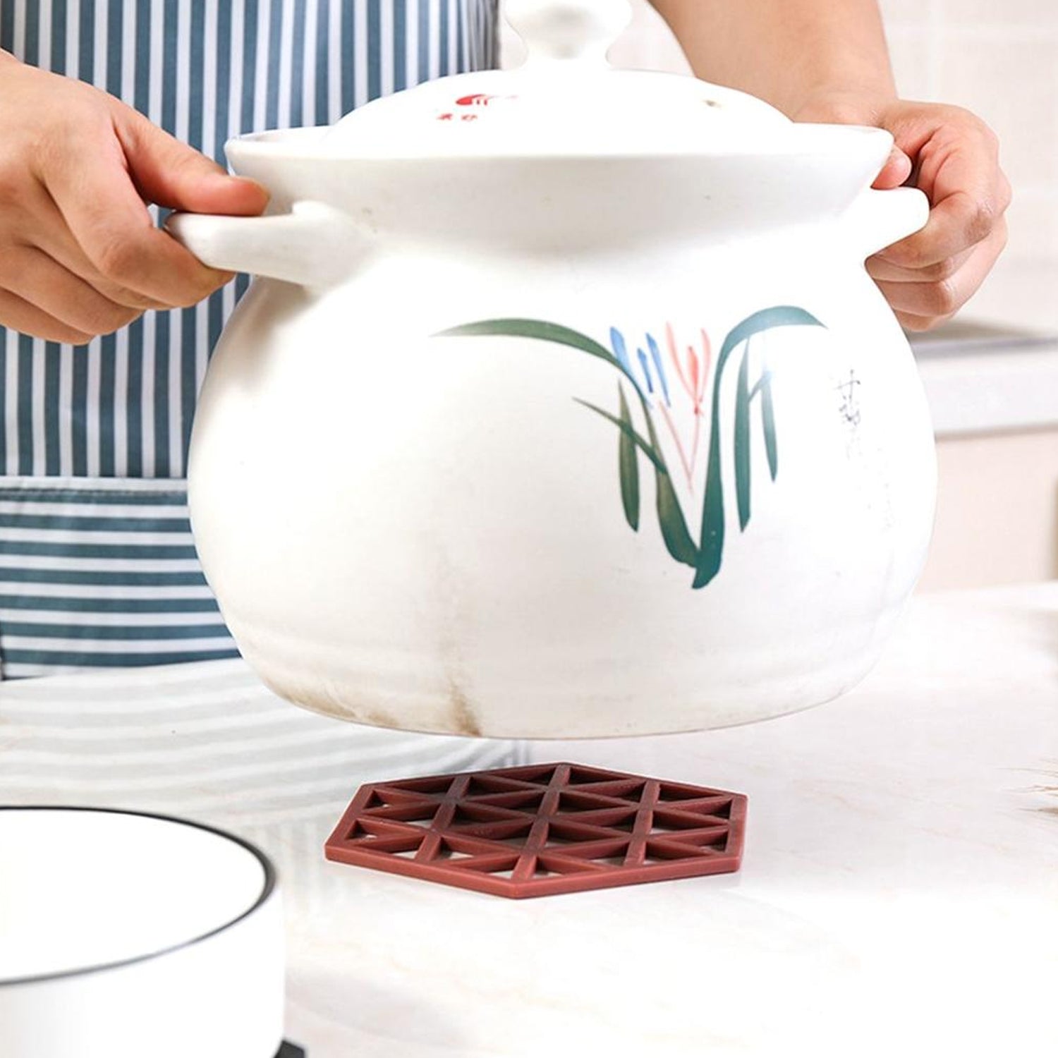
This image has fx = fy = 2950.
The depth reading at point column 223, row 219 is 105.3 cm.
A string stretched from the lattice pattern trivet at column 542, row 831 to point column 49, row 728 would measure 27.3 cm.
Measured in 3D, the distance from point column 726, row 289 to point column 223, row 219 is 18.1 cm.
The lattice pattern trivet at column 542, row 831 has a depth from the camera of 113.4 cm.
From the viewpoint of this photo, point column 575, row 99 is 107.4 cm away.
